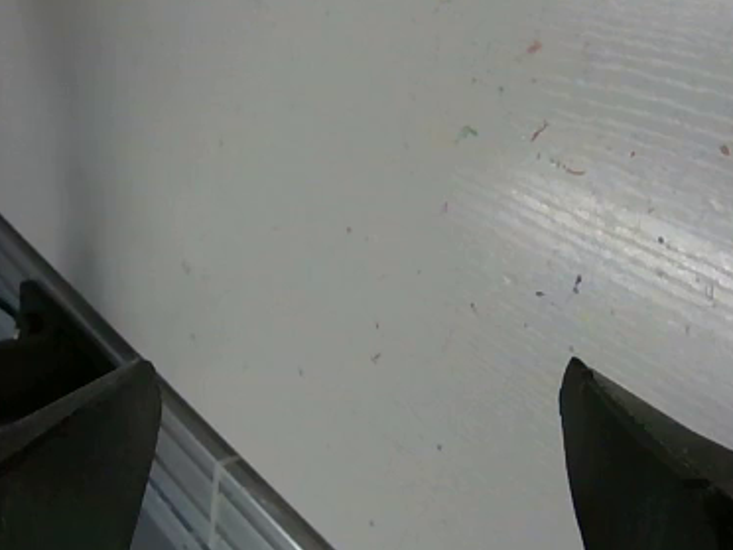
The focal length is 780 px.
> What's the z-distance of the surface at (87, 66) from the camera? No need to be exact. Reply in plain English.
From the lens, the surface at (87, 66) is about 20 inches away.
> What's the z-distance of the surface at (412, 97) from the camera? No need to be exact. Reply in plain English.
From the lens, the surface at (412, 97) is about 12 inches away.
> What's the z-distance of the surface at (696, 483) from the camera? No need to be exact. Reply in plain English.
From the lens, the surface at (696, 483) is about 3 inches away.
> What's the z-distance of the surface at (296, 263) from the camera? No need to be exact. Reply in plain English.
From the lens, the surface at (296, 263) is about 15 inches away.
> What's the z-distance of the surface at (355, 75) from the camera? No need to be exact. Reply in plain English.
From the lens, the surface at (355, 75) is about 13 inches away.
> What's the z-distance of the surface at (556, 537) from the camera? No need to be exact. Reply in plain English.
From the lens, the surface at (556, 537) is about 11 inches away.
